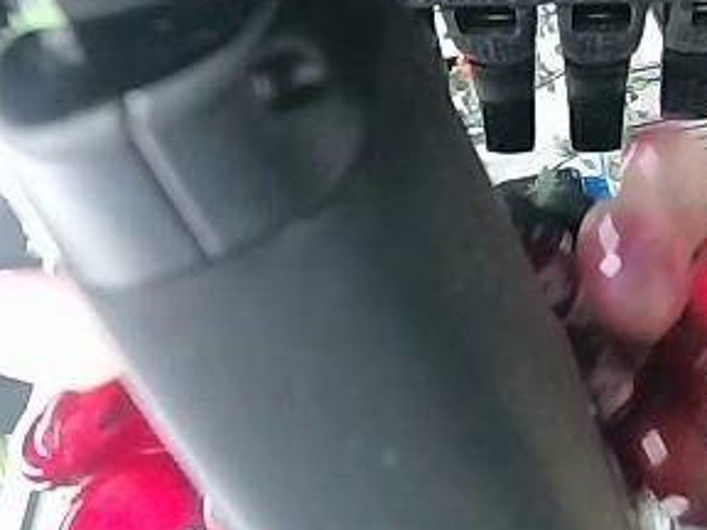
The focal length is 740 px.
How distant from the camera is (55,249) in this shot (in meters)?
0.071

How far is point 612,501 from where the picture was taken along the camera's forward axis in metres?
0.093

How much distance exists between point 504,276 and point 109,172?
0.038 metres

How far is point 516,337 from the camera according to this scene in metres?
0.077

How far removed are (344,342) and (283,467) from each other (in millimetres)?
15

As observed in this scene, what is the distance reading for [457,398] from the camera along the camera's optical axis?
0.234 feet

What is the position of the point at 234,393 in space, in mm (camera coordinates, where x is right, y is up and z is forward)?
(-10, -11, 69)

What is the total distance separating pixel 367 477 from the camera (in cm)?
7.2

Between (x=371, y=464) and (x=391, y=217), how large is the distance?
24 mm

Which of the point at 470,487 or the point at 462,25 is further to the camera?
the point at 462,25

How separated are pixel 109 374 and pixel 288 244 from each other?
0.111 m

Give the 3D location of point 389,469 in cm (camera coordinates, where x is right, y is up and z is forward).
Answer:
(0.4, -1.9, 7.2)

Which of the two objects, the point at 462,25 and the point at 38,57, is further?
the point at 462,25

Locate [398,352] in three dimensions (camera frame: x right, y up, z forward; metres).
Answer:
(0.004, -0.008, 0.067)

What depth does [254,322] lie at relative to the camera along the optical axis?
2.54 inches

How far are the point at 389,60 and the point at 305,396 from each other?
30 millimetres

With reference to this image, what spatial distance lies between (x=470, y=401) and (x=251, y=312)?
0.023 metres

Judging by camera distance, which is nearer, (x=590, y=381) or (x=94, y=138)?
(x=94, y=138)

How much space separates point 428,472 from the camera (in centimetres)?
7.3

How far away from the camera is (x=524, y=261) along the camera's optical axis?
81 millimetres

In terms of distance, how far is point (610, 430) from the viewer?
118mm
